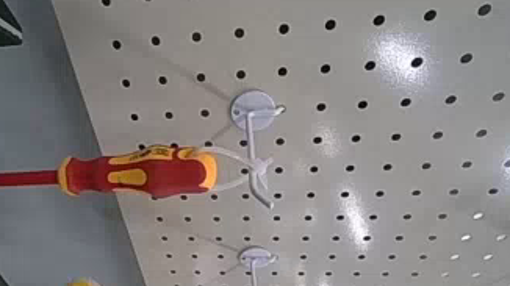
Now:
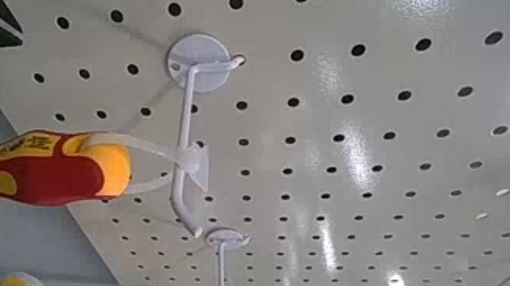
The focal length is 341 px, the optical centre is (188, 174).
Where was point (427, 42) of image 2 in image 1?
[408, 101]
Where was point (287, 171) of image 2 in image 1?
[310, 195]
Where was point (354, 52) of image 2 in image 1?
[360, 106]
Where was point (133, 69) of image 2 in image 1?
[205, 113]
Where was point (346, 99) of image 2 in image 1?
[355, 138]
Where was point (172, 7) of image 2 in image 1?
[239, 72]
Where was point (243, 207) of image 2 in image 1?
[273, 226]
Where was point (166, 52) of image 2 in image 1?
[231, 102]
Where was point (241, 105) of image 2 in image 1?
[280, 141]
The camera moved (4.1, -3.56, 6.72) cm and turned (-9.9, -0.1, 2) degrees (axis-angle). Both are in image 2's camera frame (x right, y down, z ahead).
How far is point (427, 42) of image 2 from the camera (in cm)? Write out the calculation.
In image 1: (408, 101)
Lens distortion: small
Without the rotation = (408, 101) rotated by (9.9, 0.1, -2) degrees = (417, 28)
Parallax in y = 28 - 42 = -14 px
Pixels from centre = 28 - 174 = -146 px
Depth = (focal length * move down - pixels from centre * move ahead) / parallax = (341 * (-3.56) - (-146) * 6.72) / (-14) = (-1213.96 - (-981.12)) / (-14) = -232.84 / (-14) = 16.6 cm
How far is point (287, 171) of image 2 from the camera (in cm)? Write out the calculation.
In image 1: (310, 195)
Lens distortion: small
Without the rotation = (310, 195) rotated by (9.9, 0.1, -2) degrees = (311, 132)
Parallax in y = 132 - 171 = -39 px
Pixels from centre = 132 - 174 = -42 px
Depth = (focal length * move down - pixels from centre * move ahead) / parallax = (341 * (-3.56) - (-42) * 6.72) / (-39) = (-1213.96 - (-282.24)) / (-39) = -931.72 / (-39) = 23.9 cm
